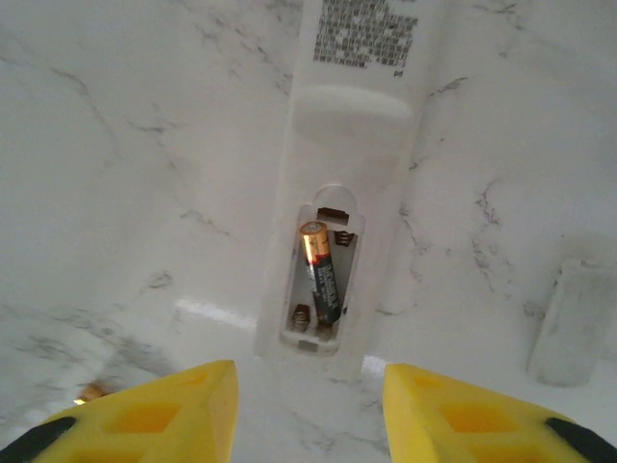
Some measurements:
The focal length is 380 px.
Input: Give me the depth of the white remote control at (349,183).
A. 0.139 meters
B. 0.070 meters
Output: A
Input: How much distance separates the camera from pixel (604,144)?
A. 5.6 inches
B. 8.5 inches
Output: A
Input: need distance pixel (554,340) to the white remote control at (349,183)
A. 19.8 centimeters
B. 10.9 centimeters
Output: B
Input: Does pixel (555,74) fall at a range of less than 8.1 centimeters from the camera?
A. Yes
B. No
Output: B
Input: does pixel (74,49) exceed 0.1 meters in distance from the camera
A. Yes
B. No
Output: A
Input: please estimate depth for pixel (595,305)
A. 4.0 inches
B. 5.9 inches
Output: B
